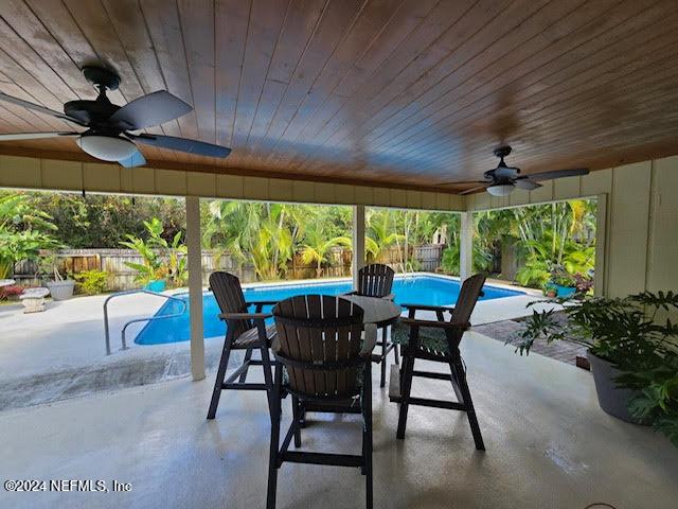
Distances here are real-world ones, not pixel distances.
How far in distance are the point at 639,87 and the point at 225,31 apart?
2.19m

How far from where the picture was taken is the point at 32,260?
26.8ft

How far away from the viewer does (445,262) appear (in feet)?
35.2

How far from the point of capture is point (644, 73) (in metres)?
1.63

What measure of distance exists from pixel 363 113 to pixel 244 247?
8018mm

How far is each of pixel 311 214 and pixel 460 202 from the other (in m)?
5.22

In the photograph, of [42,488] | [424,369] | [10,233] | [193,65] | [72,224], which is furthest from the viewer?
[72,224]

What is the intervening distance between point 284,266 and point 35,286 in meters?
6.32

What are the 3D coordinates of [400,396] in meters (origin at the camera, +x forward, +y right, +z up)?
(2.36, 0.46, -1.05)

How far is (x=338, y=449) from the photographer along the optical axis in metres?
2.22

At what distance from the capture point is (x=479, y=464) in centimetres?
205

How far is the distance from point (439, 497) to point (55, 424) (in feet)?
9.50

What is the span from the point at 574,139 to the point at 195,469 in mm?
3826

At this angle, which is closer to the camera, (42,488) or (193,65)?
(193,65)

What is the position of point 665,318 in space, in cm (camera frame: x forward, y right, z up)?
(328, 336, -66)

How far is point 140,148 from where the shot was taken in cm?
292

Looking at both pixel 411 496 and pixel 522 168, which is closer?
pixel 411 496

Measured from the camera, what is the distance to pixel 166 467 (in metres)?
2.04

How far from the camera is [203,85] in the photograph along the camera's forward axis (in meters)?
1.74

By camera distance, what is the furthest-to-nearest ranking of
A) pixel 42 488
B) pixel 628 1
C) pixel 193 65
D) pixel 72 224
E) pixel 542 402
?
1. pixel 72 224
2. pixel 542 402
3. pixel 42 488
4. pixel 193 65
5. pixel 628 1

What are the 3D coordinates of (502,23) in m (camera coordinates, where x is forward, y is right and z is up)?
(1.25, 0.64, 0.90)

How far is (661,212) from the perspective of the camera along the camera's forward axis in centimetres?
326

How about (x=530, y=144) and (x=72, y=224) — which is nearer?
(x=530, y=144)
